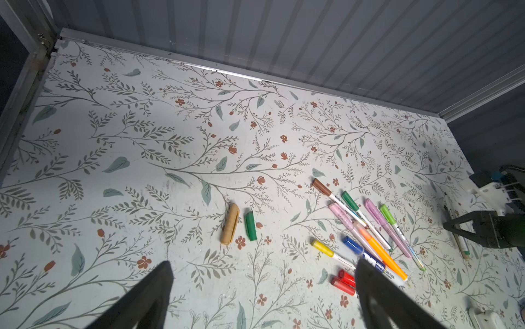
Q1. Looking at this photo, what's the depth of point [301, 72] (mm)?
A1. About 496 mm.

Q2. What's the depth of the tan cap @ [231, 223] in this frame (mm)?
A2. About 281 mm.

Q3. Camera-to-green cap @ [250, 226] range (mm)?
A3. About 291 mm.

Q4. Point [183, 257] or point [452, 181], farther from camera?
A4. Point [452, 181].

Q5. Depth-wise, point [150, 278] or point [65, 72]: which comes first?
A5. Point [150, 278].

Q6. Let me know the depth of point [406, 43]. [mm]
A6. About 453 mm.

